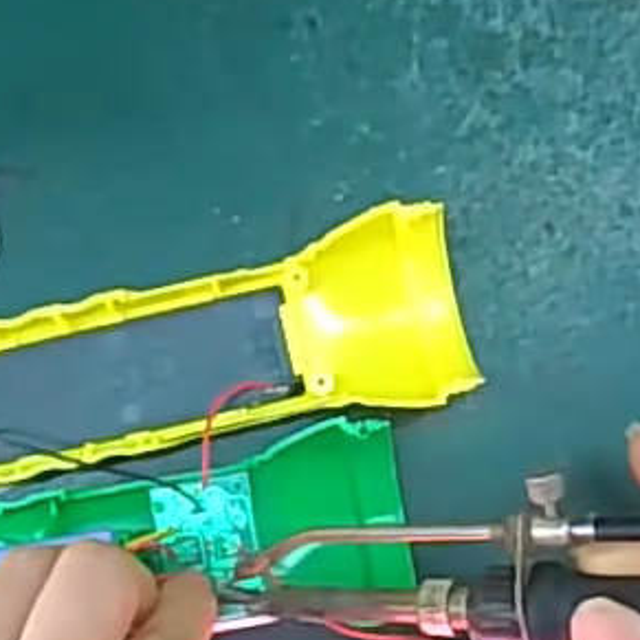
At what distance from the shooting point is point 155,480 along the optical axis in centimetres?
33.2

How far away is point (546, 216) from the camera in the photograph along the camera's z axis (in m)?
0.371

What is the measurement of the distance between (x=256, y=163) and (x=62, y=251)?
0.060 metres

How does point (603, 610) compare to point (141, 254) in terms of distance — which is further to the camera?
point (141, 254)

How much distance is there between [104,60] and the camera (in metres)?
0.375

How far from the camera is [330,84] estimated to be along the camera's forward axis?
37.5 cm

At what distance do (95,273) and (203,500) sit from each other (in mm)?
77

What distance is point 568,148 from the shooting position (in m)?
0.375

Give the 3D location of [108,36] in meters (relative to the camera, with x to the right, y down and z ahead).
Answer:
(-0.060, -0.080, 0.376)

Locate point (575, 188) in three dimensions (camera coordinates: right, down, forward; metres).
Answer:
(0.071, -0.037, 0.373)

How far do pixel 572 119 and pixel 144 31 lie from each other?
0.124 m

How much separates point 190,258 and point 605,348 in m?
0.119

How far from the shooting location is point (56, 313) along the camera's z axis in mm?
345

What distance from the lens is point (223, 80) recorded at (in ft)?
1.229

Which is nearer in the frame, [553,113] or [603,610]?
[603,610]

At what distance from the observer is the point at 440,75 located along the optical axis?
0.377 m

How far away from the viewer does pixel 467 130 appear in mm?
374

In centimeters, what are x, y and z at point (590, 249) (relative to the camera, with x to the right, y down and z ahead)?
(7.6, -1.9, 37.1)
